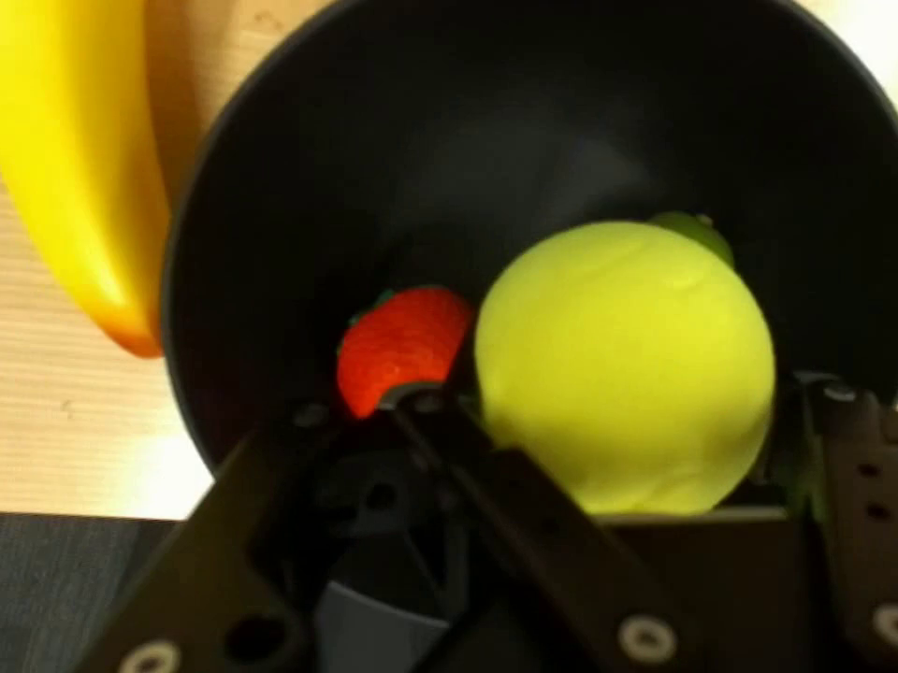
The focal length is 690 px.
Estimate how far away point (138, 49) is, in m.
0.21
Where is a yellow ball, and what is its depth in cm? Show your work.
Position in the image: (624, 361)
Edges: (479, 387), (773, 354)
Size in the image = √((773 - 479)² + (387 - 354)²) = 296 px
Real size ≈ 5.5 cm
Depth = focal length · real size / size in the image = 690 · 5.5 / 296 = 12.8 cm
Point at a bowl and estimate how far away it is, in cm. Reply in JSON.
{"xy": [494, 112], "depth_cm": 22.1}
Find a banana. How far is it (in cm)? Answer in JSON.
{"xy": [69, 160], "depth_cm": 20.3}
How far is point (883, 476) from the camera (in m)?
0.09
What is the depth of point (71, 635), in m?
1.25
